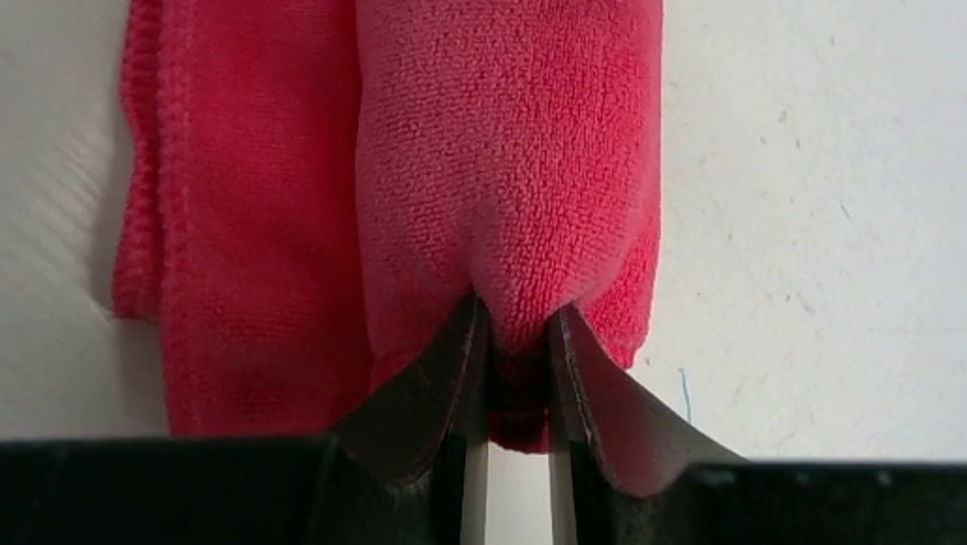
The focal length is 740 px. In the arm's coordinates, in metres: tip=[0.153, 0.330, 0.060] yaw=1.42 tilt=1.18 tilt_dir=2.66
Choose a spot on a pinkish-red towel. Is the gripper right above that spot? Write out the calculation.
Pinkish-red towel: at (496, 0)
Where the gripper would land: (394, 327)
Error right in the picture ≈ -0.014 m, ignoring height (the point only appears right of the landing spot because of the viewpoint)
Error up in the picture ≈ 0.061 m
Picture right, in the arm's axes = (cos(yaw), sin(yaw)) = (cos(1.42), sin(1.42)) = (0.150, 0.989)
Picture up, in the arm's axes = (-sin(yaw), cos(yaw)) = (-0.989, 0.150)
Move = error right * picture right + error up * picture up = -0.014 * (0.150, 0.989) + 0.061 * (-0.989, 0.150) = (-0.062, -0.005) m
Target = tip + move = (0.153, 0.330) + (-0.062, -0.005) = (0.091, 0.325) m
Distance to move = sqrt((-0.062)^2 + (-0.005)^2) = 0.062 m
Lined up (within 0.02 m)? 0.062 >= 0.02, so no
